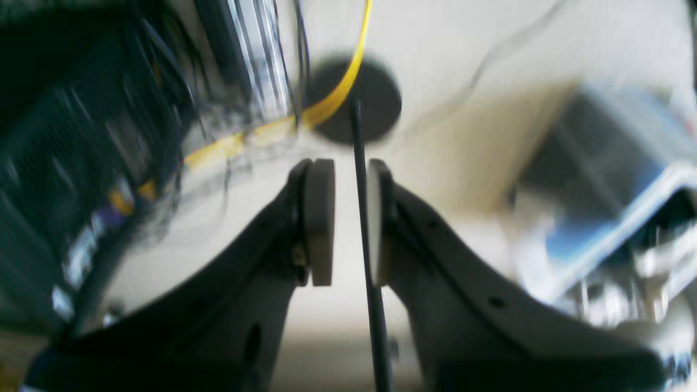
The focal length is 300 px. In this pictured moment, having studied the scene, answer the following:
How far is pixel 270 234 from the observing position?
77mm

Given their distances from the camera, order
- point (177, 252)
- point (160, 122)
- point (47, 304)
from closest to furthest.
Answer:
1. point (47, 304)
2. point (160, 122)
3. point (177, 252)

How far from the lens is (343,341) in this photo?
6.162ft

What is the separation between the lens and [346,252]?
44.21 inches

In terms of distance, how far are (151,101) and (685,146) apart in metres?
0.941

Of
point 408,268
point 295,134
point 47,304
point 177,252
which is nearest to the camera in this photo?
point 408,268

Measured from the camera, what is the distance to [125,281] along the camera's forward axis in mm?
1234

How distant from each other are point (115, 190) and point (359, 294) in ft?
3.715

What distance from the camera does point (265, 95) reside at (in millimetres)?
642

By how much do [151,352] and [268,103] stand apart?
0.676 metres

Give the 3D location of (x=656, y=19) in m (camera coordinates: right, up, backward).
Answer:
(0.602, 0.347, -0.571)

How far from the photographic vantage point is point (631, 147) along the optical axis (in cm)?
54.7

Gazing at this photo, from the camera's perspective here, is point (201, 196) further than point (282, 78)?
Yes

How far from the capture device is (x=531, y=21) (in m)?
0.566

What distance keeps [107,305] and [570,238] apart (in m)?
1.811

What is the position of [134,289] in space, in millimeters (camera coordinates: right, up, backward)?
(-933, -404, -1284)

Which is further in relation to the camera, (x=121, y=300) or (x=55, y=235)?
(x=121, y=300)

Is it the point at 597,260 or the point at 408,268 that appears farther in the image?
the point at 597,260

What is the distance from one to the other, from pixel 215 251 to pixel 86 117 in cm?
79.8

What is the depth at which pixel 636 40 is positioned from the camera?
0.598m

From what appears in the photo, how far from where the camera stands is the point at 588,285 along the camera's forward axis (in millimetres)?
816

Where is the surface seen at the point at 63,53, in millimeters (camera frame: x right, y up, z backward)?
(-378, 190, -387)

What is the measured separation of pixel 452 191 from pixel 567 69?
1.329 feet
